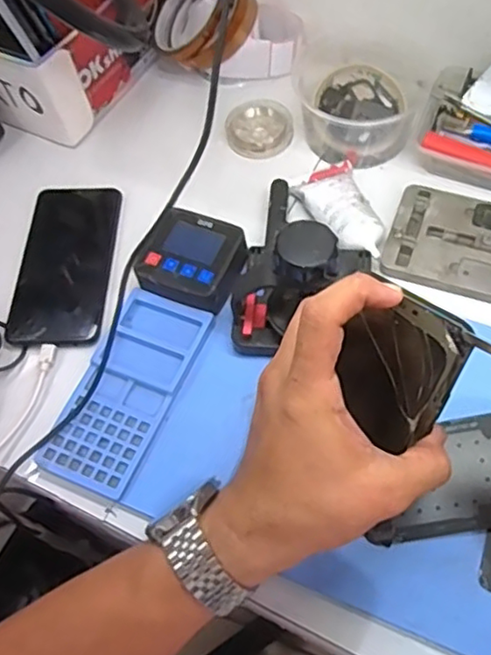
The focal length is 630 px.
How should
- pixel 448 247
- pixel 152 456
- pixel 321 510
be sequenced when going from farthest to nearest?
pixel 448 247 → pixel 152 456 → pixel 321 510

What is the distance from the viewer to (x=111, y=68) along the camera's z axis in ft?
1.949

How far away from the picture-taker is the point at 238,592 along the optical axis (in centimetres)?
32.4

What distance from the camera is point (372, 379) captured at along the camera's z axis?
1.189 feet

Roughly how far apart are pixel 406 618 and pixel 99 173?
465 millimetres

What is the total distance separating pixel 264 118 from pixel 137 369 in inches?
10.61

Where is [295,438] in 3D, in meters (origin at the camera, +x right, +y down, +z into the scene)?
(0.025, 0.054, 0.305)

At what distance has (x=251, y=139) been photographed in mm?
587

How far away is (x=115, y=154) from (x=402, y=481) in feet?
1.444

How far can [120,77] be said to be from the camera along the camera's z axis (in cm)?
61.2

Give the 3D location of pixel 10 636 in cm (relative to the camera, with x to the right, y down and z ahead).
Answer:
(-12.6, 16.6, 34.5)

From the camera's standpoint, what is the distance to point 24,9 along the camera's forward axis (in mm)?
497

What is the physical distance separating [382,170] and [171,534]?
368 mm

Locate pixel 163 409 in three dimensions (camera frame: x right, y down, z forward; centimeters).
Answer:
(-5.7, 5.8, 45.2)

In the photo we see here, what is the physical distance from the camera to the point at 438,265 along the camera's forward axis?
0.482 meters

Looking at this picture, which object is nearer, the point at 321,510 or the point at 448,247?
the point at 321,510

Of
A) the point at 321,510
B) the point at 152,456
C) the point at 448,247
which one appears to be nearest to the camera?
the point at 321,510

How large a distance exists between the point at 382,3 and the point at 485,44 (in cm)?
9.7

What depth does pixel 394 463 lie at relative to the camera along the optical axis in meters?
0.316

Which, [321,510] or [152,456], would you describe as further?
[152,456]

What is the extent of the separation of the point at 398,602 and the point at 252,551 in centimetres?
12.3

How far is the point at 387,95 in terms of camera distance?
568 mm
